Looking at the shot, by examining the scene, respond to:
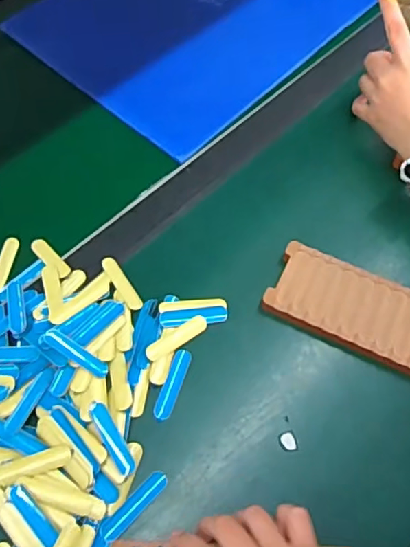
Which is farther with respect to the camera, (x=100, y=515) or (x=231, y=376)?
(x=231, y=376)

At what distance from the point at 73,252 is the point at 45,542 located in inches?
9.96

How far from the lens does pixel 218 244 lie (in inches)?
20.42

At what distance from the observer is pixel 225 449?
0.43 metres

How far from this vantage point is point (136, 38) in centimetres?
67.3

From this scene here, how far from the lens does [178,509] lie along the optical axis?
41.0 cm

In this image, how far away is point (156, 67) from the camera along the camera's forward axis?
63.7 centimetres

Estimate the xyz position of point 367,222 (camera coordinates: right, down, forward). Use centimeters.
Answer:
(17.0, -5.3, 54.3)

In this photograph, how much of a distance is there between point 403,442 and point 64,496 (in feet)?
0.91

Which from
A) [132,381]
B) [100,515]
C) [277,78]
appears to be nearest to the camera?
[100,515]

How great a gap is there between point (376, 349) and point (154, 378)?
0.643ft

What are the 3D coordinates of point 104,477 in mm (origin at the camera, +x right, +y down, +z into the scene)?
(-79, 159, 408)

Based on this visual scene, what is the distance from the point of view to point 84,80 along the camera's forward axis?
615 millimetres

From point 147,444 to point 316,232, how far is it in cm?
26.7

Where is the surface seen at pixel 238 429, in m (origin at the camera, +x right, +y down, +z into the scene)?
(0.028, 0.131, 0.440)

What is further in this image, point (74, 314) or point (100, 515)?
point (74, 314)

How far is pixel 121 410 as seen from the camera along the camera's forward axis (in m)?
0.43

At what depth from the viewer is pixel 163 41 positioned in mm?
668

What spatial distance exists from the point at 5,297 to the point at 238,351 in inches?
8.85

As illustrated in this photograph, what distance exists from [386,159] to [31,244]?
39.3 centimetres

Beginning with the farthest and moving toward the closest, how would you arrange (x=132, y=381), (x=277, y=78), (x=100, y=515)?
1. (x=277, y=78)
2. (x=132, y=381)
3. (x=100, y=515)

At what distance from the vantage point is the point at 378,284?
485mm

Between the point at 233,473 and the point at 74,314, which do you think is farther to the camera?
the point at 74,314
